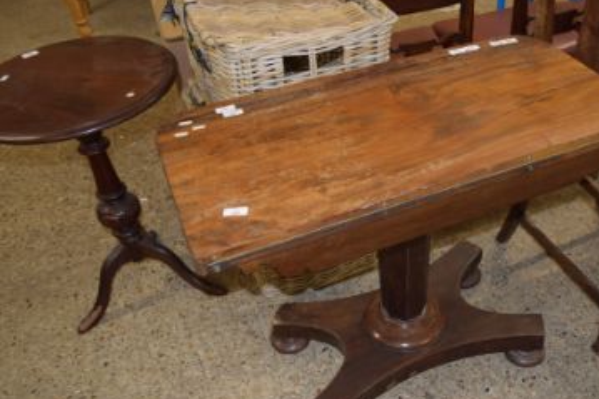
Q1. From the camera's point of view, is the wicker basket at (x=276, y=29) or the table apron at (x=427, y=216) farther away?
A1. The wicker basket

